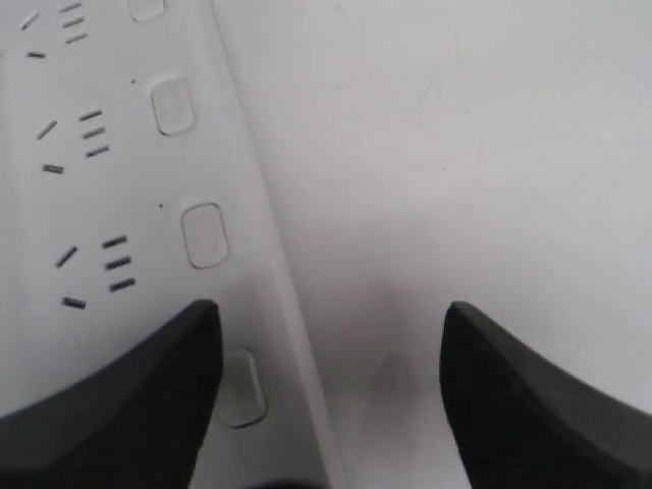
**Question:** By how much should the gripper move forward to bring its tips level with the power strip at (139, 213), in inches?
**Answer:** About 1.4 inches

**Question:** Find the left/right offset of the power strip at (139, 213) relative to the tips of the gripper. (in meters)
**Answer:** Left 0.054 meters

